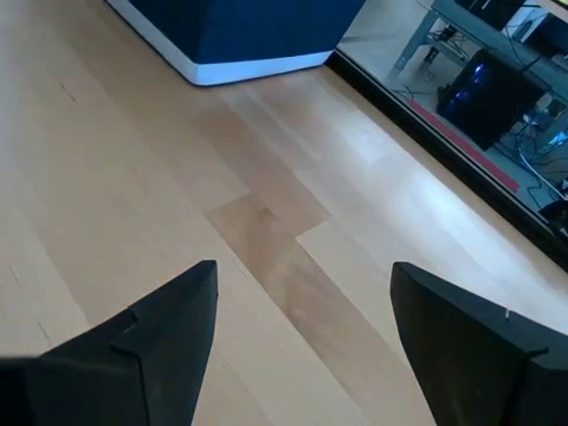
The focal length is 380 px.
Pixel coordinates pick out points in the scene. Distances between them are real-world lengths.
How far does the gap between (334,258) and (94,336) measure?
0.232 meters

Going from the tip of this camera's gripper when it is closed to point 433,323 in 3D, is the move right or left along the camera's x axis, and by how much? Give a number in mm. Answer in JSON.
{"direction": "right", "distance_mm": 26}

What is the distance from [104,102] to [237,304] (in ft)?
0.649

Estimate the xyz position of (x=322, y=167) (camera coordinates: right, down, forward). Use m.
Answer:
(0.035, -0.042, 0.352)

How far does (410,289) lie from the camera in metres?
0.096

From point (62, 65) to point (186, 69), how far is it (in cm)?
10.2

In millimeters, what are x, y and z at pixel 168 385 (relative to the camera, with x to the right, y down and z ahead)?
(-20, 30, 67)

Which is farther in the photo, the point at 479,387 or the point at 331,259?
the point at 331,259

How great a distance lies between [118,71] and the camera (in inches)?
13.11

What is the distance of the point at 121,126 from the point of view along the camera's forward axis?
29.1 cm

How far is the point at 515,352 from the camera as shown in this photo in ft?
0.203

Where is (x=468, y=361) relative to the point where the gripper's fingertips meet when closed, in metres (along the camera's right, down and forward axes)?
(0.028, 0.010, -0.036)

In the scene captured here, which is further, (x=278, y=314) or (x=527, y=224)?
(x=527, y=224)

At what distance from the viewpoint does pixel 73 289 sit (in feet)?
0.653

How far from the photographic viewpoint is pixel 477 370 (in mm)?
71

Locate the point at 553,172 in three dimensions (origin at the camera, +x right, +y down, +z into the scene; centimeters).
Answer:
(216.1, -32.8, 311.7)

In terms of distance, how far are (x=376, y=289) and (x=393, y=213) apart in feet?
0.302

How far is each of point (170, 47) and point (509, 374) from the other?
367mm

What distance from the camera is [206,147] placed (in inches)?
12.24

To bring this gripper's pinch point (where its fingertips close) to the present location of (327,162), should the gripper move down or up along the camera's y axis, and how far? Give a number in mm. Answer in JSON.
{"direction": "up", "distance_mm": 66}

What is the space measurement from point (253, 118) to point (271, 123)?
0.018 m

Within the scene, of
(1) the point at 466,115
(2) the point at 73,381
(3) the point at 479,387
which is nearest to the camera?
(2) the point at 73,381

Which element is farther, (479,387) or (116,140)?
(116,140)

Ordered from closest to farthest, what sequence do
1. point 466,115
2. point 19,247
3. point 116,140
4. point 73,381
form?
point 73,381, point 19,247, point 116,140, point 466,115

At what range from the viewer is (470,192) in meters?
0.424

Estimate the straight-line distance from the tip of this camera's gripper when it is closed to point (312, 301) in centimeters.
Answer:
14.9

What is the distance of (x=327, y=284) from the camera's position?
0.266 meters
